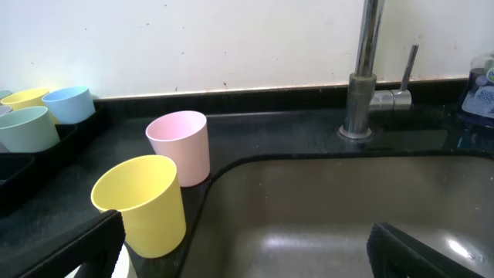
side shift to align with the yellow cup at (x=136, y=189): left 12.4 centimetres
the faucet distance to camera: 35.7 centimetres
the soap bottle forward distance from tips along the approach axis: 29.4 centimetres
